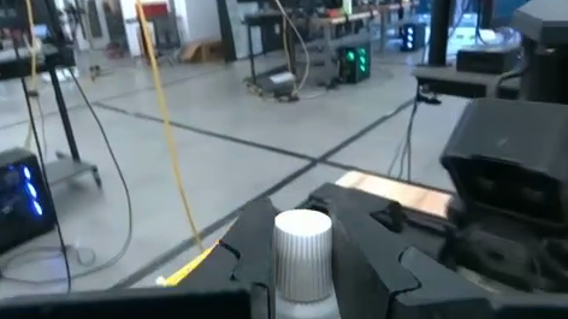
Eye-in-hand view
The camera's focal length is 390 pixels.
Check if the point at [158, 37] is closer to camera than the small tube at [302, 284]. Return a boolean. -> false
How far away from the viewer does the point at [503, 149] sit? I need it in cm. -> 15.1 cm
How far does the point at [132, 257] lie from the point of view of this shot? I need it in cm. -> 200.5 cm
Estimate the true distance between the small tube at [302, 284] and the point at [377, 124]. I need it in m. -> 3.678 m
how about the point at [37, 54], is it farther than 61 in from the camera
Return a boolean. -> true
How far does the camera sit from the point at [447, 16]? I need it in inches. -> 40.7 in
